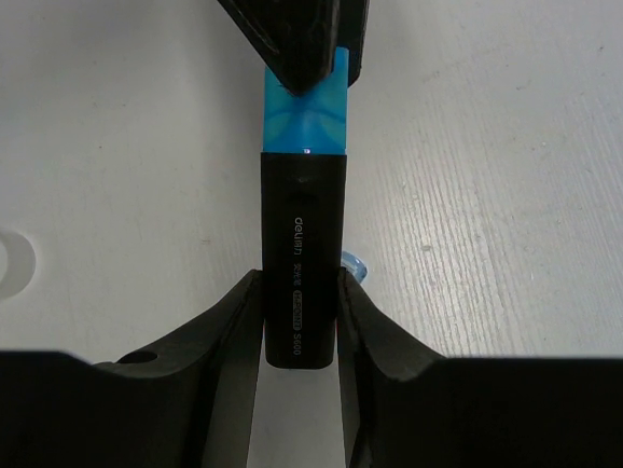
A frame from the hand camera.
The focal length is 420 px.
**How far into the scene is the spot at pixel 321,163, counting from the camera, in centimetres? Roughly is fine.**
Roughly 13 cm.

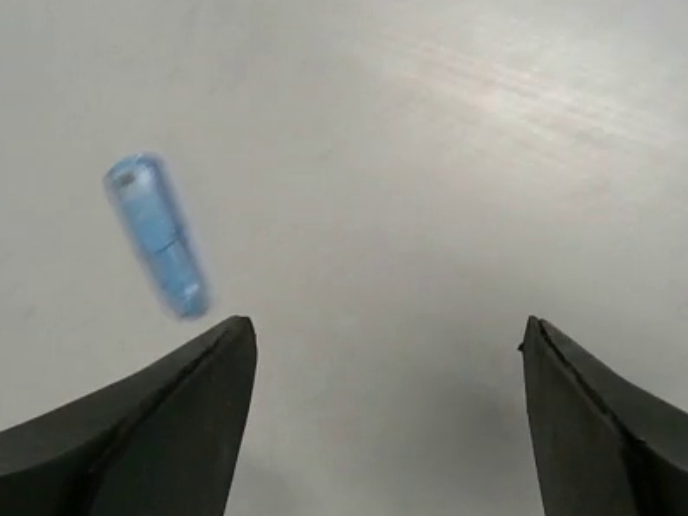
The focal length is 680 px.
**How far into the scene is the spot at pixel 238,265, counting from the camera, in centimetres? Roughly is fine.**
Roughly 35 cm.

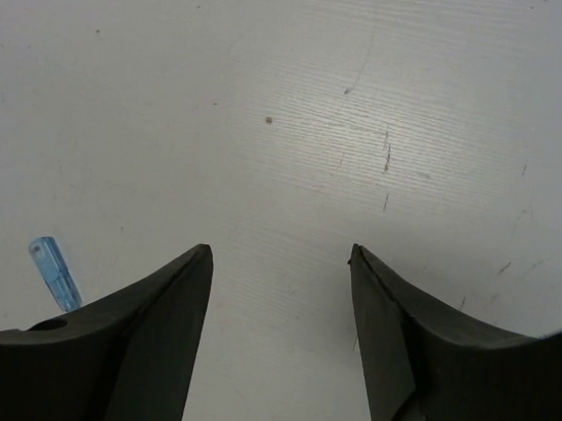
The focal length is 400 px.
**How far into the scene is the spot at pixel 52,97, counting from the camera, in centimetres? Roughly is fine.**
Roughly 43 cm.

